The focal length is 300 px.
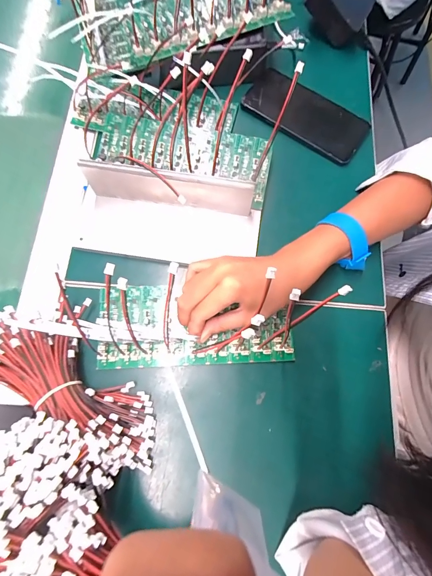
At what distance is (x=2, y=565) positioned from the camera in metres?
0.199

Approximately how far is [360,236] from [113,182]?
0.258m

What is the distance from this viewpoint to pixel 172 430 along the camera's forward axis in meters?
0.291

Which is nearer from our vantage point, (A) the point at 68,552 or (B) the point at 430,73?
(A) the point at 68,552

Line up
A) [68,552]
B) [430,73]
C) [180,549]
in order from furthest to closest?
[430,73], [68,552], [180,549]

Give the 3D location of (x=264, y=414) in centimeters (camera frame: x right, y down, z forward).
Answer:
(4.7, 12.3, 29.4)

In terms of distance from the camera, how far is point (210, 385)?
0.303 m

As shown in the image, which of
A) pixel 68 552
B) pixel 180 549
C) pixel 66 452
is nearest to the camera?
pixel 180 549

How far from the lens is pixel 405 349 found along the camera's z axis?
0.371m

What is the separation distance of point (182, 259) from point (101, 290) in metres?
0.092

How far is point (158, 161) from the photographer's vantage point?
0.346 m

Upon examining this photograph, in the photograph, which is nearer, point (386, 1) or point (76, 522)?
point (76, 522)

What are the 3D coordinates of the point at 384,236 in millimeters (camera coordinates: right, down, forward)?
(176, -54, 315)

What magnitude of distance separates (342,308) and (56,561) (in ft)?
1.027

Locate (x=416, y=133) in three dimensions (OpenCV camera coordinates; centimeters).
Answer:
(97.3, -75.2, 146.6)

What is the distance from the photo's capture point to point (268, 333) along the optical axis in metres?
0.311

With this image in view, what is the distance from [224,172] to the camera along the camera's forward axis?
34.4cm

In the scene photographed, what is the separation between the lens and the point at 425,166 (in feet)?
1.094

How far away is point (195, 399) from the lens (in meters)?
0.298

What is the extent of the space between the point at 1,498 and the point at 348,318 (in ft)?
1.076

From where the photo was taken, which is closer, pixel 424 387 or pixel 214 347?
pixel 214 347

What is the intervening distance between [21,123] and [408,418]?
0.589 meters

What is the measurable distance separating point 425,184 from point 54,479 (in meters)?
0.408
